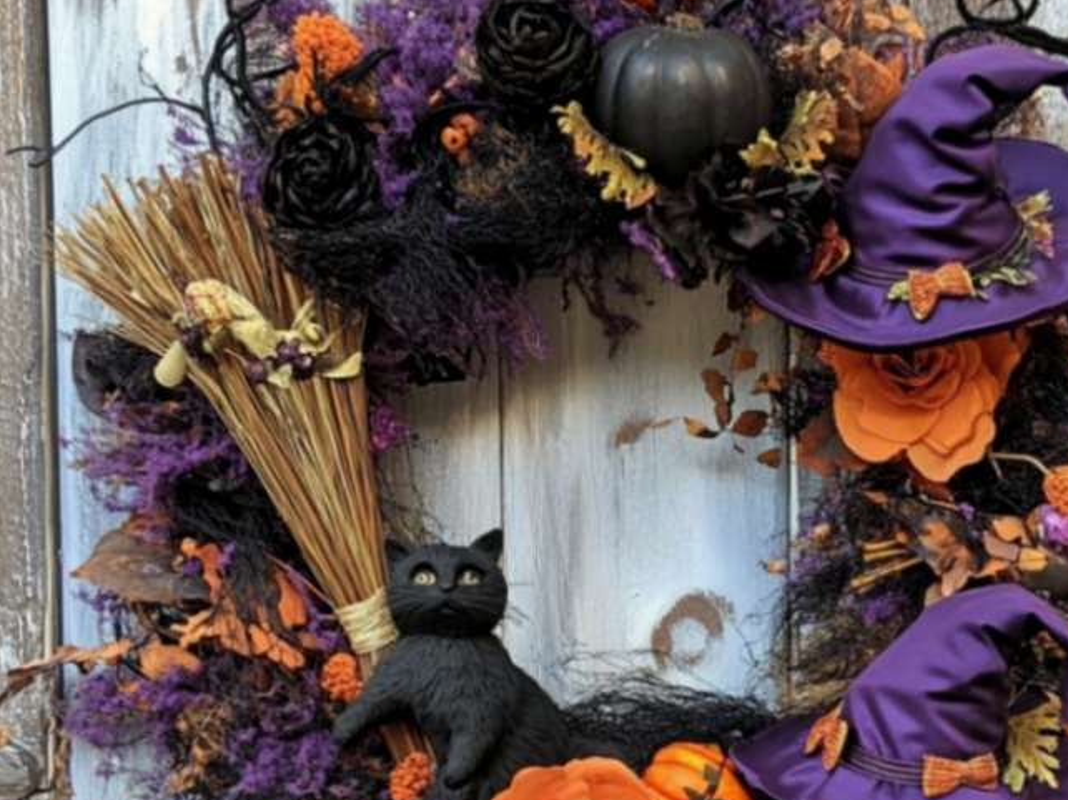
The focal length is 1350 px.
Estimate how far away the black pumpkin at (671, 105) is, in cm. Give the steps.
Edges: (592, 105), (772, 105)
Real size ≈ 12.9 cm
Apparent size = 772 - 592 = 180 px
Depth = focal length · real size / apparent size = 1350 · 12.9 / 180 = 96.8 cm
